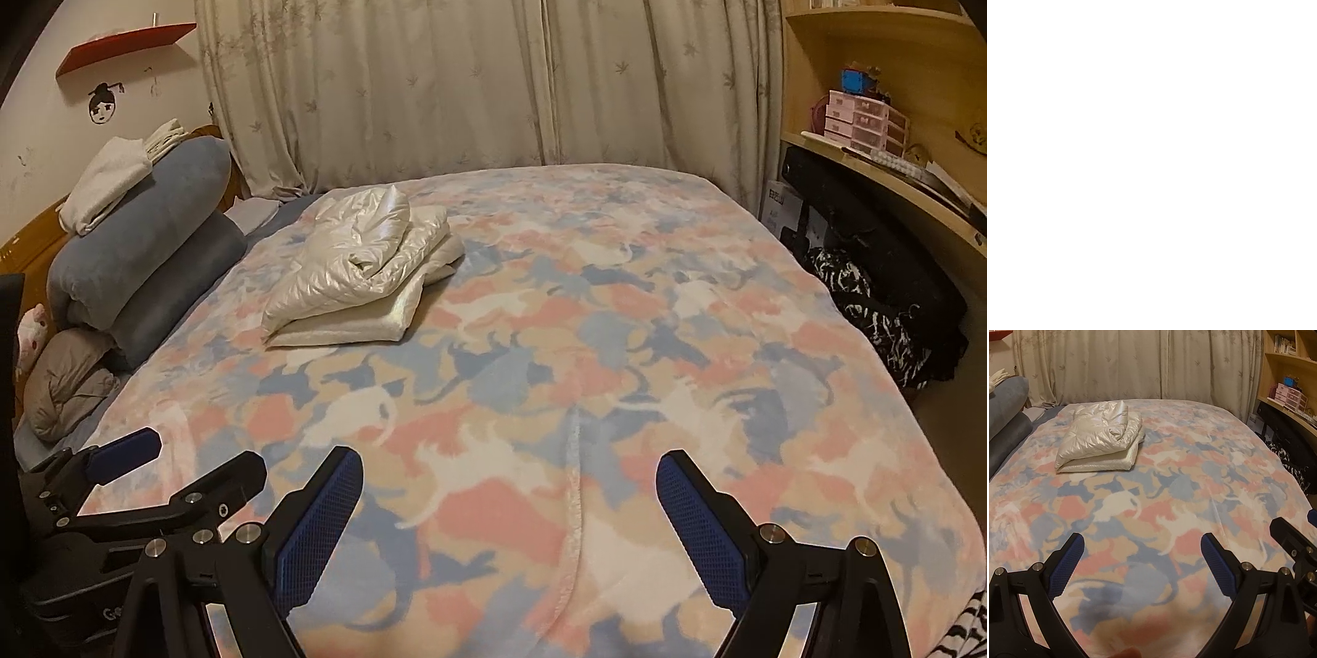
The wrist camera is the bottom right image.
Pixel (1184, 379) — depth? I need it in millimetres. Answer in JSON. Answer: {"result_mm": 1330}
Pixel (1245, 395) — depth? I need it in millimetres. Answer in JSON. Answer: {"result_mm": 1169}
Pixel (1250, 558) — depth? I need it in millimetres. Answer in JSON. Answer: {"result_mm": 343}
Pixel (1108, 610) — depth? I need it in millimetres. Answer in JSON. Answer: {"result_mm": 251}
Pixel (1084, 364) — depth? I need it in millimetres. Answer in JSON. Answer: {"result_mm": 1206}
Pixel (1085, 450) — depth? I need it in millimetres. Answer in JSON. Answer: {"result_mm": 497}
